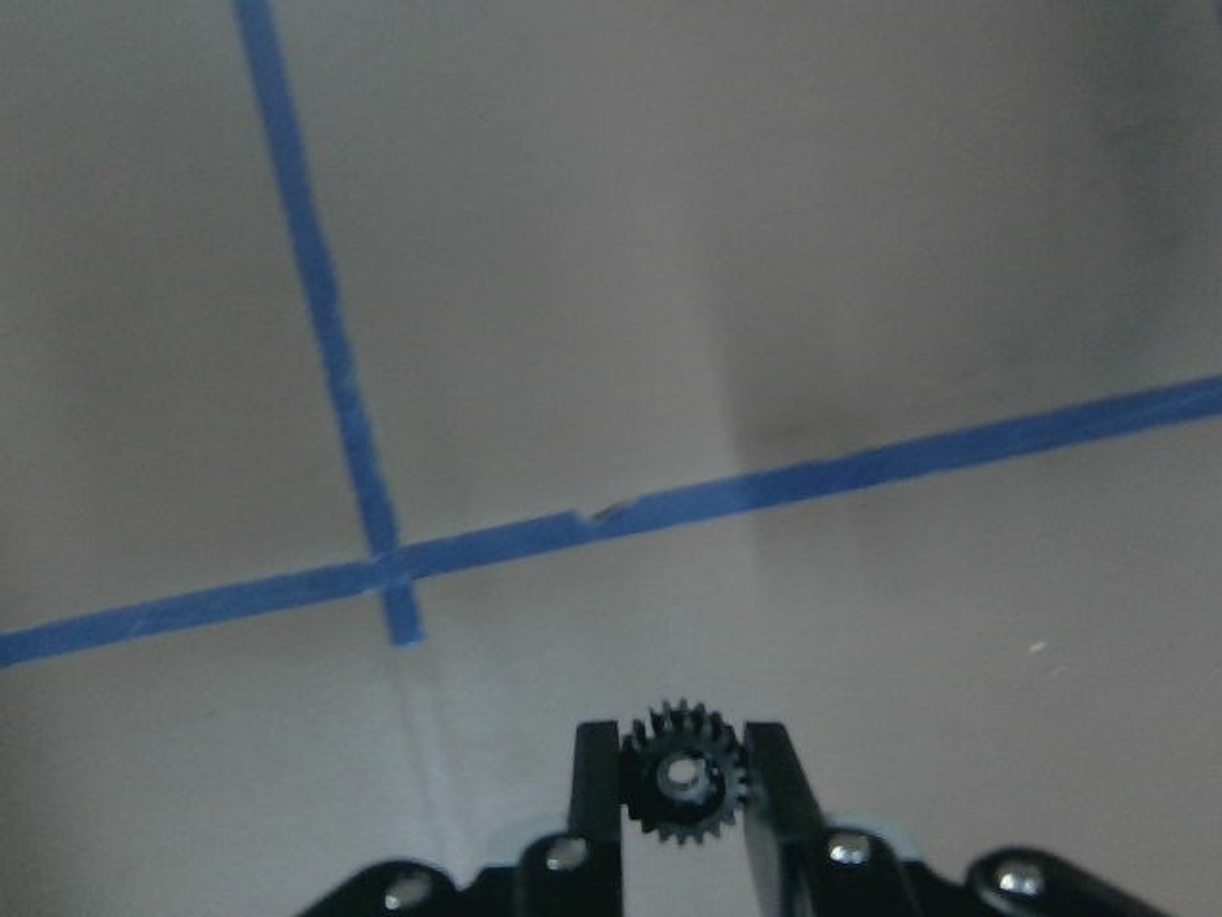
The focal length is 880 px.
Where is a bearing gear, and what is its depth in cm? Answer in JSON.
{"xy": [684, 765], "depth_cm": 14.7}
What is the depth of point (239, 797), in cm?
25.3
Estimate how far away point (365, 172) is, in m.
0.24
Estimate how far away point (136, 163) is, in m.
0.24
